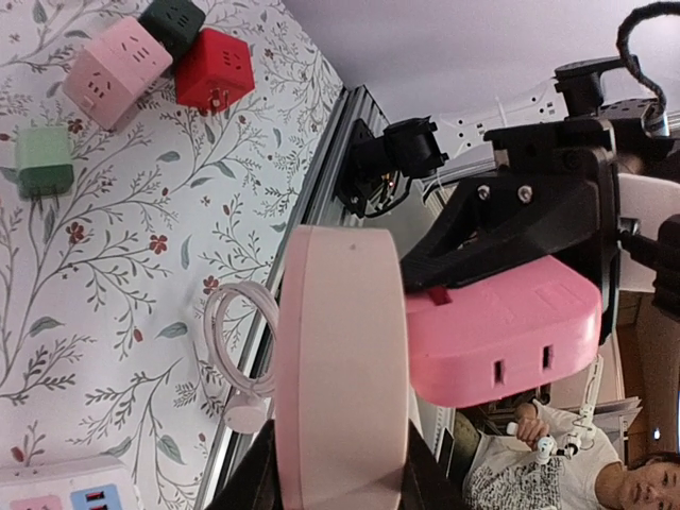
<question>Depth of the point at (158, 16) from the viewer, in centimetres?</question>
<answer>24.3 centimetres</answer>
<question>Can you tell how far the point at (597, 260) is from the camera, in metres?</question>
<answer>0.114 metres</answer>
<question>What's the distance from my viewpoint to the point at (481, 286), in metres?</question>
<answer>0.099 metres</answer>
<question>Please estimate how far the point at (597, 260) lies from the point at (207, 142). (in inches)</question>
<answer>13.6 inches</answer>
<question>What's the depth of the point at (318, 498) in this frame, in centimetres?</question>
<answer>6.7 centimetres</answer>
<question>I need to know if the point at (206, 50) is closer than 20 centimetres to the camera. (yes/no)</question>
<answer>no</answer>
